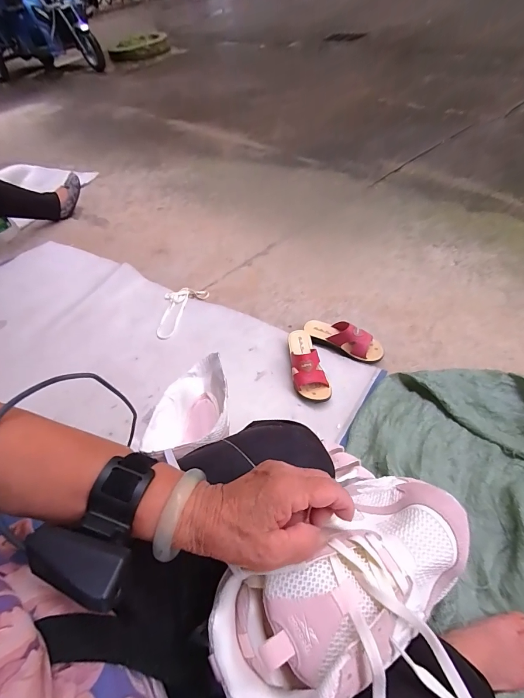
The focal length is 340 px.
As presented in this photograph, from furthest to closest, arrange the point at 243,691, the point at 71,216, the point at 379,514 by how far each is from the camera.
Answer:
the point at 71,216
the point at 379,514
the point at 243,691

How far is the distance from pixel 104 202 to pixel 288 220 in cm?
98.4

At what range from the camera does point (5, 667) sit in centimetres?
16.6

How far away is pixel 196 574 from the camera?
0.31m

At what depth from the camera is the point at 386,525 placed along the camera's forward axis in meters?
0.29

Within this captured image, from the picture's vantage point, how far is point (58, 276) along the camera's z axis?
1360mm

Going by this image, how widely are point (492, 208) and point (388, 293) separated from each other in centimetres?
70.4

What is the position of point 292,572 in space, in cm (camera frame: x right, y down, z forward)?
(2.3, 16.9, 25.6)

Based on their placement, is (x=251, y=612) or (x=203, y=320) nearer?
(x=251, y=612)

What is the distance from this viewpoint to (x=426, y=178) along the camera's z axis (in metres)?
1.62

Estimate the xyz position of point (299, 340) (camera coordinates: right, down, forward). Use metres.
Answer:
(0.104, -0.024, 0.949)

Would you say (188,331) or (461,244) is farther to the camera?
(461,244)

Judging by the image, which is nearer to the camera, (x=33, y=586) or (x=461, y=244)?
(x=33, y=586)

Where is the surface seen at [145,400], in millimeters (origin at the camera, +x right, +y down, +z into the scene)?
(-314, 138, 915)

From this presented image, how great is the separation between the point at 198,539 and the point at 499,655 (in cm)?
58.7

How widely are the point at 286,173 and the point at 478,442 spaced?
5.294 feet

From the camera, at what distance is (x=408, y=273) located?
1156 mm

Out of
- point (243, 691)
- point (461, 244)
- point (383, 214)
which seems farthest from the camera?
point (383, 214)

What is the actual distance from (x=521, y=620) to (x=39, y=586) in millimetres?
707

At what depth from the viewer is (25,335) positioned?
1.19m

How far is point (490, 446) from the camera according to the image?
74.3 centimetres

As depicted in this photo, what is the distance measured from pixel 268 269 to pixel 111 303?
0.58m

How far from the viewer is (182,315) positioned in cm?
112.3
